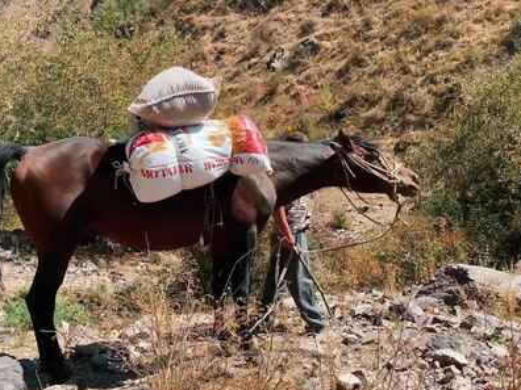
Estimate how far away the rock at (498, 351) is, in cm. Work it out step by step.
Edge pixels: (490, 342), (504, 357)
Physical size ≈ 15.0 cm
Size in pixels = √((504 - 490)² + (357 - 342)²) = 21 px
Focal length ≈ 760 px
Distance = focal length × physical size / size in pixels = 760 × 15.0 / 21 = 542.9 cm
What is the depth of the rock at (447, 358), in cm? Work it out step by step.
Edge pixels: (430, 356), (468, 360)
Physical size ≈ 25.2 cm
Size in pixels = √((468 - 430)² + (360 - 356)²) = 38 px
Distance = focal length × physical size / size in pixels = 760 × 25.2 / 38 = 504.0 cm
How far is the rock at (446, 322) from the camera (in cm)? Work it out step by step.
Edge pixels: (432, 318), (460, 325)
Physical size ≈ 24.0 cm
Size in pixels = √((460 - 432)² + (325 - 318)²) = 29 px
Distance = focal length × physical size / size in pixels = 760 × 24.0 / 29 = 629.0 cm
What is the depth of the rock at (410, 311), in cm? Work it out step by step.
Edge pixels: (390, 303), (426, 314)
Physical size ≈ 32.1 cm
Size in pixels = √((426 - 390)² + (314 - 303)²) = 38 px
Distance = focal length × physical size / size in pixels = 760 × 32.1 / 38 = 642.0 cm
